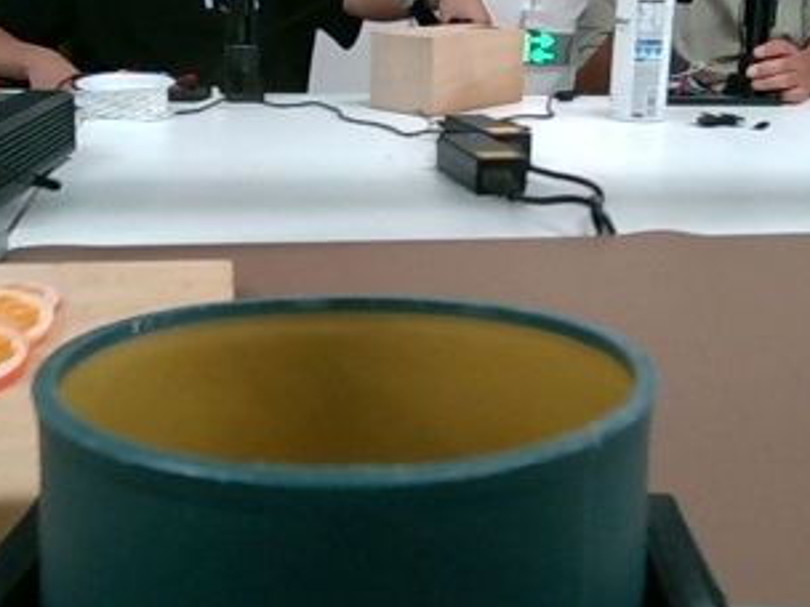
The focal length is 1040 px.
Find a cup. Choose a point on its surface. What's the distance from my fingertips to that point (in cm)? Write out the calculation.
Where the fingertips would meet: at (356, 566), depth ≈ 16.4 cm
Cup: at (347, 568), depth ≈ 9.4 cm
Forward = object depth - fingertip depth = 9.4 - 16.4 = -7.0 cm
Right of the fingertips ≈ 0.4 cm
Down from the fingertips ≈ -2.6 cm
Distance = sqrt(forward^2 + right^2 + down^2) = sqrt((-7.0)^2 + 0.4^2 + (-2.6)^2) = 7.5 cm
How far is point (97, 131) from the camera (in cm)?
102.8
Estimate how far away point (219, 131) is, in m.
1.053
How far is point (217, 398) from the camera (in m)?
0.152
